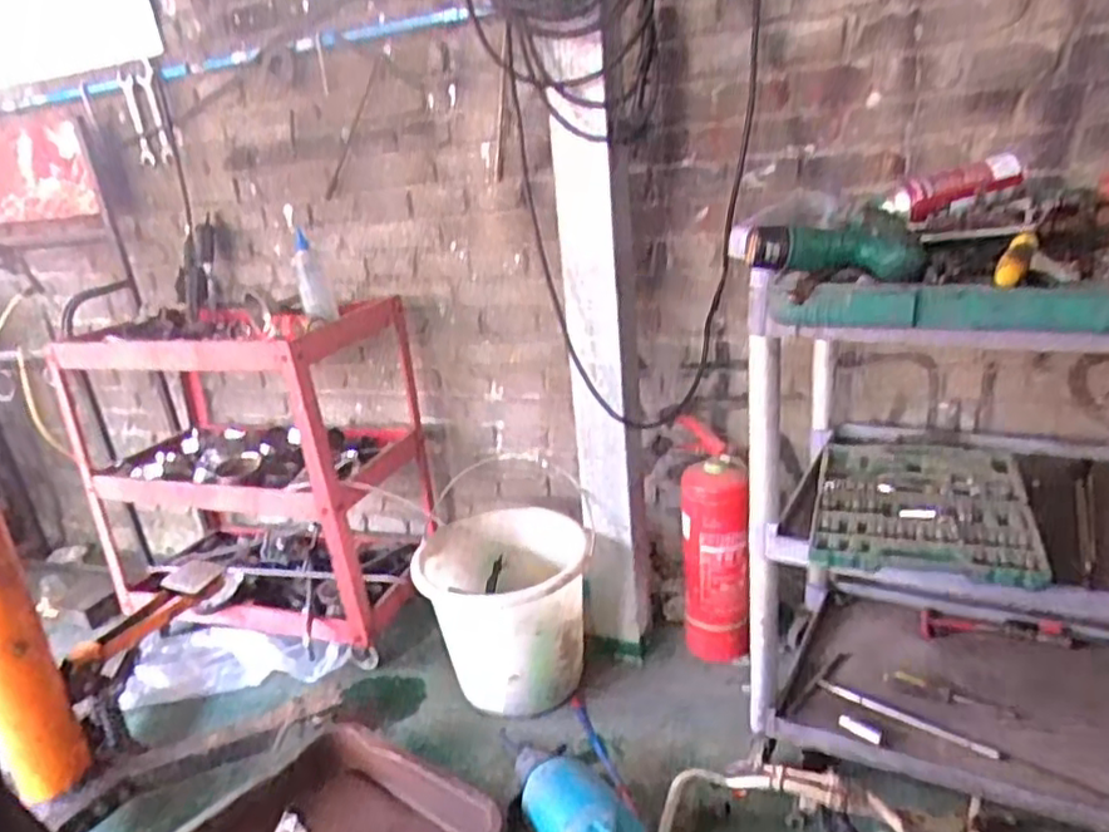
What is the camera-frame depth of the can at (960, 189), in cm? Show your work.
Edges: (887, 210), (1019, 160)
Real size parallel to the image plane ~ 20.3 cm
Apparent size = sqrt((1019 - 887)**2 + (210 - 160)**2) = 141 px
Focal length ~ 780 px
Distance = focal length * real size / apparent size = 780 * 20.3 / 141 = 112.3 cm
